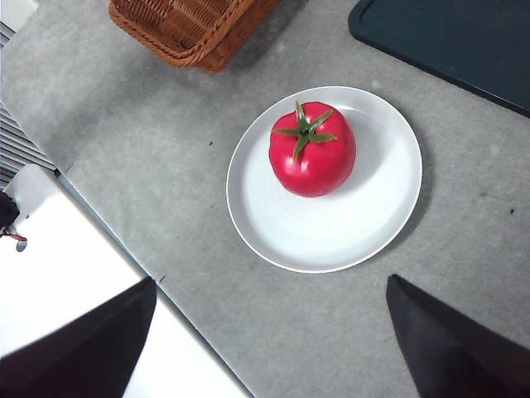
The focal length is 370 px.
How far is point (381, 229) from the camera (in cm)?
32.7
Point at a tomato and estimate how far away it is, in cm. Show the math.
Position in the image: (311, 149)
Edges: (312, 102), (312, 196)
Size in pixels = 196 - 102 = 94 px
Physical size ~ 8.2 cm
Depth = focal length * physical size / size in pixels = 370 * 8.2 / 94 = 32.3 cm
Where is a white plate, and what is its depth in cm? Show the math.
Position in the image: (328, 232)
Edges: (253, 250), (394, 109)
Size in pixels = sqrt((394 - 253)**2 + (250 - 109)**2) = 199 px
Physical size ~ 18.5 cm
Depth = focal length * physical size / size in pixels = 370 * 18.5 / 199 = 34.4 cm
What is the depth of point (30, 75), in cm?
60.6
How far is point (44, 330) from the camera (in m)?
0.43
